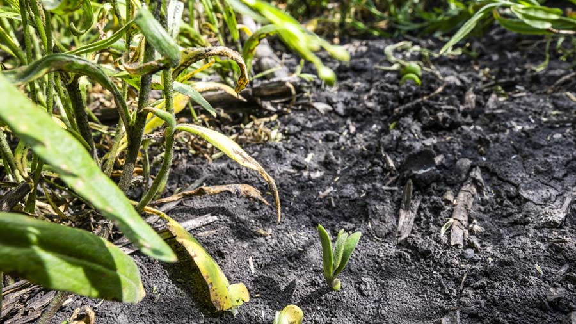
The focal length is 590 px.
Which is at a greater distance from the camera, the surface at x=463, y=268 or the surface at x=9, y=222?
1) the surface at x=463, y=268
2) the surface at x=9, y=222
1) the surface at x=463, y=268

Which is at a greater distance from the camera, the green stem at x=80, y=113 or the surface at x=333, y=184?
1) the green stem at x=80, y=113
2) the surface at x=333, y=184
2) the surface at x=333, y=184

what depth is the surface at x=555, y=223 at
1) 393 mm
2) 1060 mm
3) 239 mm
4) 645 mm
1) 393 mm

